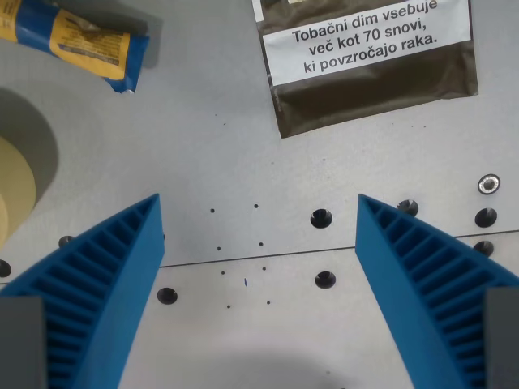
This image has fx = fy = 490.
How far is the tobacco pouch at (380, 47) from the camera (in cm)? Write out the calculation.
True size ≈ 14.3 cm
Edges: (266, 70), (472, 30)
Apparent size = √((472 − 266)² + (70 − 30)²) = 210 px
Distance = focal length × true size ÷ apparent size = 490 × 14.3 ÷ 210 = 33.4 cm
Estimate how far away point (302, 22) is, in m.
0.334
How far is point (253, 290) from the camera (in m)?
0.429
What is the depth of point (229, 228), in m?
0.404
